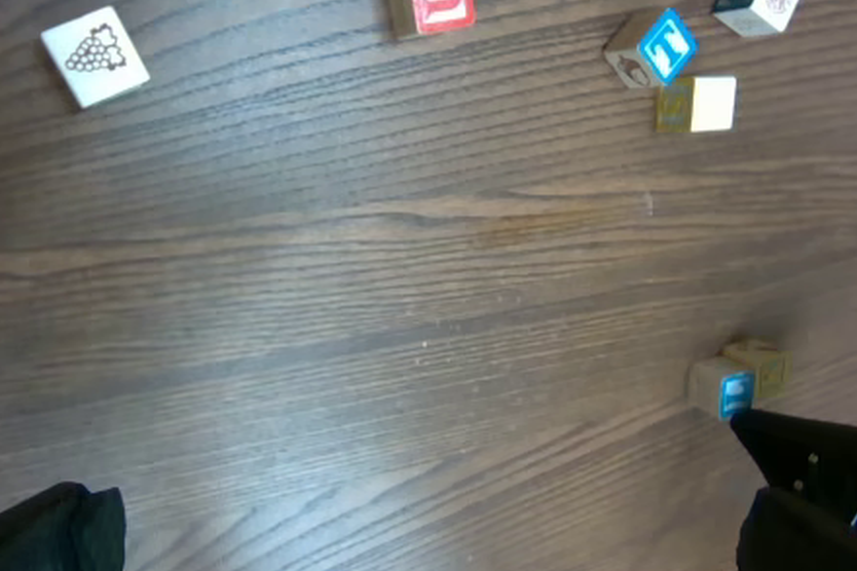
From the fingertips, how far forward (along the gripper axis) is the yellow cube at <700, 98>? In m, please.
About 0.301m along the axis.
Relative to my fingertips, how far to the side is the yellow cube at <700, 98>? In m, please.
Should be 0.168m to the right.
